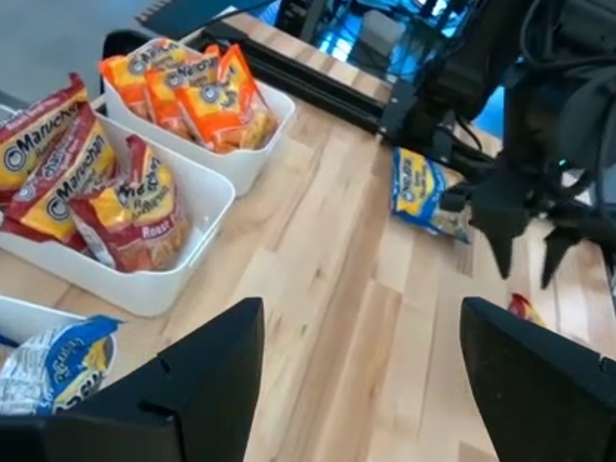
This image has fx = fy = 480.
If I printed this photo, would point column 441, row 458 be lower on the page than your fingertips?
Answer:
Yes.
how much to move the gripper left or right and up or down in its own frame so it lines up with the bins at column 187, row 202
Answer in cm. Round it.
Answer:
Shift 15 cm left and 8 cm down.
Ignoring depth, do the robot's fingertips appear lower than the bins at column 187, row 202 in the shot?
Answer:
Yes.
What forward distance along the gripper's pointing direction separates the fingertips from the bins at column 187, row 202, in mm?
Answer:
383 mm from the fingertips.
